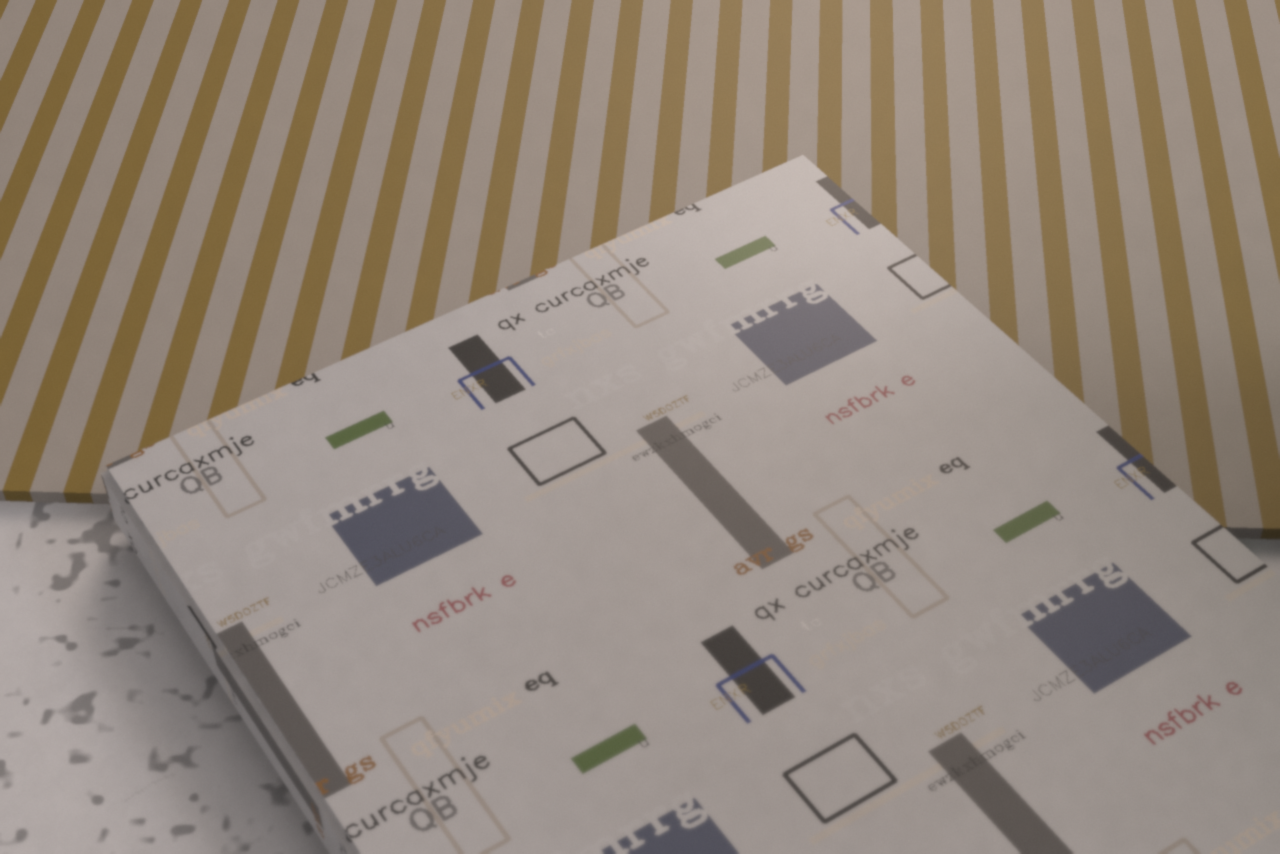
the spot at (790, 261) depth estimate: 326 mm.
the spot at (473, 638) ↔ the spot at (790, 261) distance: 82 mm.
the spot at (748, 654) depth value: 275 mm.
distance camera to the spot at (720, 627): 278 mm.
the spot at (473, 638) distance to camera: 278 mm.
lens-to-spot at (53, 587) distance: 303 mm.
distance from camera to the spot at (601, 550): 288 mm.
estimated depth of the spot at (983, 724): 266 mm.
